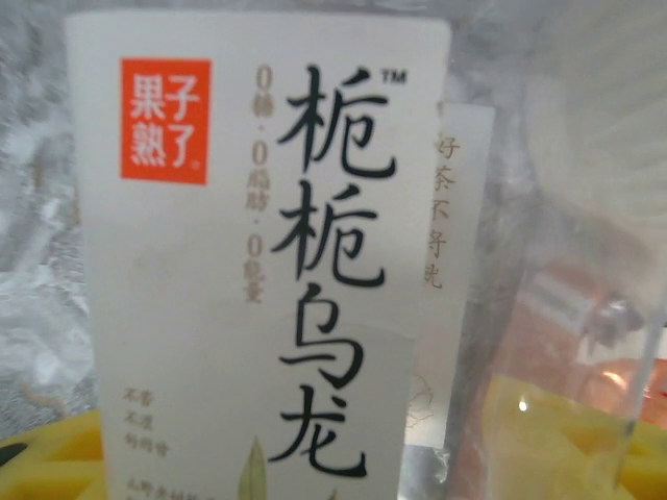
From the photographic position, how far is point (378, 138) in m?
0.05

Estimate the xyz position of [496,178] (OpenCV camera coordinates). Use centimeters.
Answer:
(8.2, -3.7, 21.0)

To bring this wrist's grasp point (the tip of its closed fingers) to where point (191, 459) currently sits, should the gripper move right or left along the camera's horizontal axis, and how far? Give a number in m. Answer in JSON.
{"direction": "left", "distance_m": 0.020}

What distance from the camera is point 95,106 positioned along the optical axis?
4.8 centimetres

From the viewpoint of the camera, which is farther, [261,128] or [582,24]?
[582,24]

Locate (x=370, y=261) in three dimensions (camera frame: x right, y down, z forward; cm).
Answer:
(0.4, 0.1, 4.8)

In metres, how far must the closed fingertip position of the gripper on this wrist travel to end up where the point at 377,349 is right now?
0.05

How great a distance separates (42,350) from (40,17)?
15.6 centimetres

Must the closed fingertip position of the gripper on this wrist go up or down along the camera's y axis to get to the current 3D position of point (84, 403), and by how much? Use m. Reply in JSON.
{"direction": "down", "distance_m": 0.039}

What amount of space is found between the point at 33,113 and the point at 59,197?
41 millimetres

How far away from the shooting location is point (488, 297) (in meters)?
0.21

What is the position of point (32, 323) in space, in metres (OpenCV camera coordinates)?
(-0.145, 0.034, 0.191)

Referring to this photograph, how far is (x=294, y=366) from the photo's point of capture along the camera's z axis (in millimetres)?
49

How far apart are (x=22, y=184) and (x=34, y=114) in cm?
3.4

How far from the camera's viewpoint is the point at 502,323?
212 millimetres

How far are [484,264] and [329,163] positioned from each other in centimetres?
18.2

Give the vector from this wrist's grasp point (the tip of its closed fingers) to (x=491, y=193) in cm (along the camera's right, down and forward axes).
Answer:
(7.7, -6.5, 11.7)

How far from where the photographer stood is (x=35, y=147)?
190 mm

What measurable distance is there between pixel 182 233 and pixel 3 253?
0.20 m

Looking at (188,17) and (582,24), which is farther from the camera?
(582,24)

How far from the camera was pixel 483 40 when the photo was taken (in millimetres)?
209

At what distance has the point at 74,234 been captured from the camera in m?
0.19

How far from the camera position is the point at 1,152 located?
0.619ft
